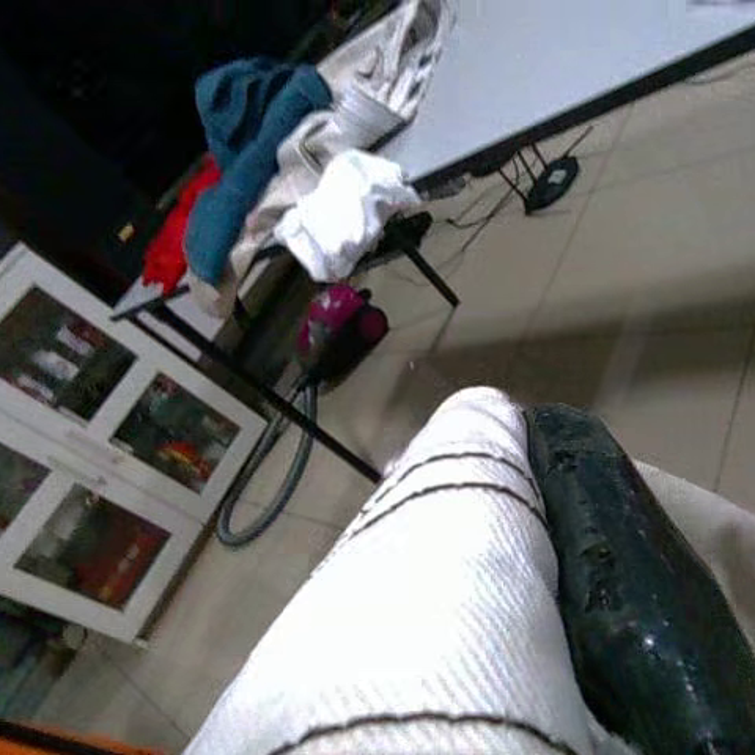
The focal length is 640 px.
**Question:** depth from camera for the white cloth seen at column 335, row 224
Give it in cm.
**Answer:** The camera is separated from the white cloth seen at column 335, row 224 by 65.6 centimetres.

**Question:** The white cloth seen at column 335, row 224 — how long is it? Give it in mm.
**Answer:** In real life, the white cloth seen at column 335, row 224 is about 145 millimetres long.

